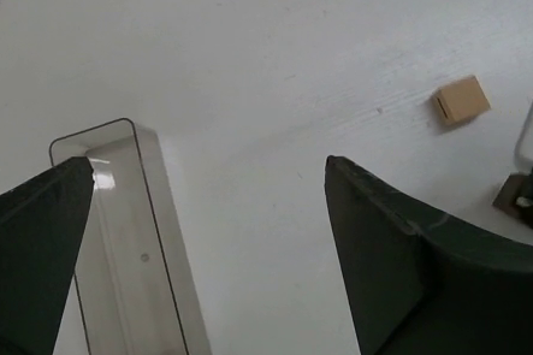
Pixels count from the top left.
**Question:** In gripper-forward terms, how far away is the tan cube from the tips?
**Answer:** Something like 6.2 inches.

**Question:** How much left-right adjustment before the fingers are lined up with the tan cube?
**Answer:** It comes to 7.5 inches right.

